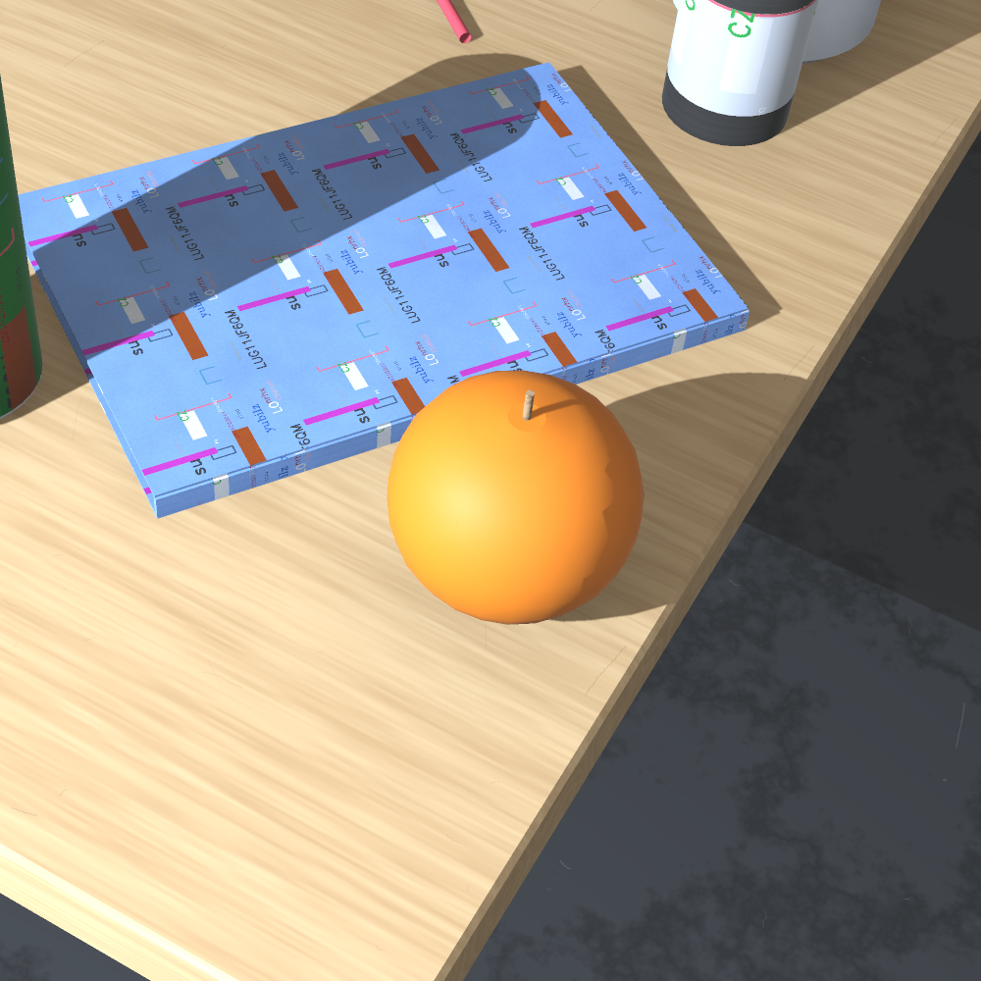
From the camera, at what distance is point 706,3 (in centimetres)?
69.3

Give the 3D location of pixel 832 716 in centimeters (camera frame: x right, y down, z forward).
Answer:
(28.0, 18.5, 151.3)

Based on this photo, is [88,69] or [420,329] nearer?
[420,329]

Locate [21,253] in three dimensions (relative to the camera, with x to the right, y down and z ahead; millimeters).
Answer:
(-146, -74, 574)

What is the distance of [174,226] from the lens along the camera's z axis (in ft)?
2.173

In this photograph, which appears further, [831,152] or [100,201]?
[831,152]

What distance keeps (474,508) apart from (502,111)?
248mm

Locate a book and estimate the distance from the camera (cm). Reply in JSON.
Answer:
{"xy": [361, 278], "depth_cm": 65.3}

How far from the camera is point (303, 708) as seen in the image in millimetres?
548

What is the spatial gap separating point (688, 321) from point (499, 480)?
0.156 metres

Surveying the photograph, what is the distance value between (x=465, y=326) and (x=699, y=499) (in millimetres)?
103

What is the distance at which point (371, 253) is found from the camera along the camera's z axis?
26.05 inches

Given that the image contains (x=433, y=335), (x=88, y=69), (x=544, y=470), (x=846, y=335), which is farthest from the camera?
(x=88, y=69)

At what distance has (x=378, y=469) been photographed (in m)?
0.610

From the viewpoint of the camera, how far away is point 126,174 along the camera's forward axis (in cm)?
67.8

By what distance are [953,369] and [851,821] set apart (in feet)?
1.739

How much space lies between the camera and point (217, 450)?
59.6cm

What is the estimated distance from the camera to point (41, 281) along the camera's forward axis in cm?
65.2
